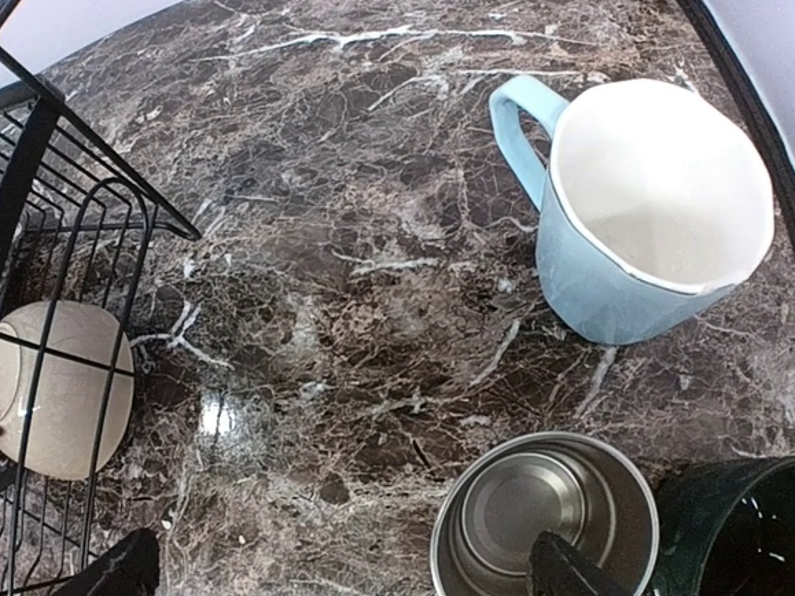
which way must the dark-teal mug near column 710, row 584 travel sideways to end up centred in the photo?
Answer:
left
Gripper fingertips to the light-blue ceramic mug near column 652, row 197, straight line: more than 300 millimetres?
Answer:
No
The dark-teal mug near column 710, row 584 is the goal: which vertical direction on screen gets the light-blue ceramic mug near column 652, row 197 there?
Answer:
down
